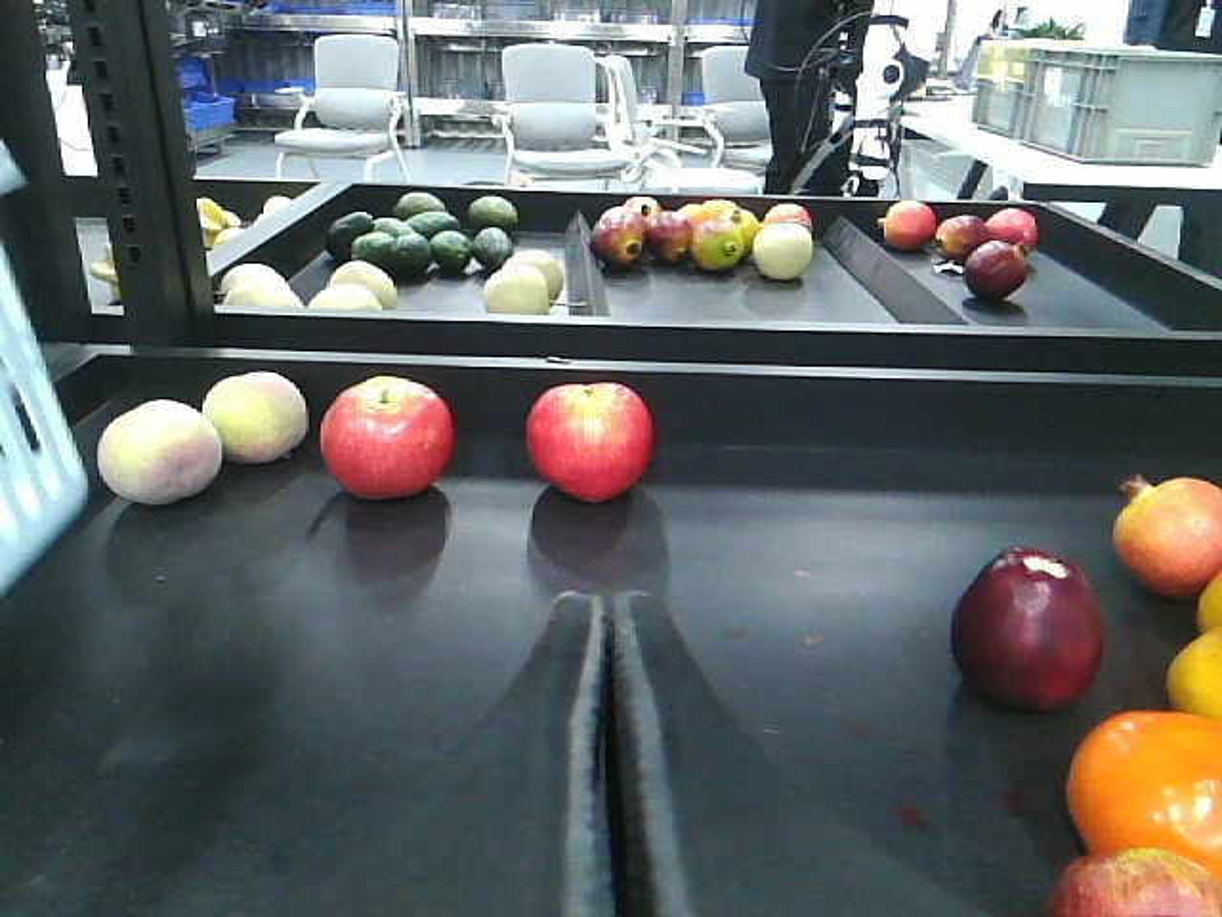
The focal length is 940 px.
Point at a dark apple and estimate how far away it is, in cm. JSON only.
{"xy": [388, 428], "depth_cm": 69.4}
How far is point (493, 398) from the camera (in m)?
0.828
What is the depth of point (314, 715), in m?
0.512
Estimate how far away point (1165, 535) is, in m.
0.603
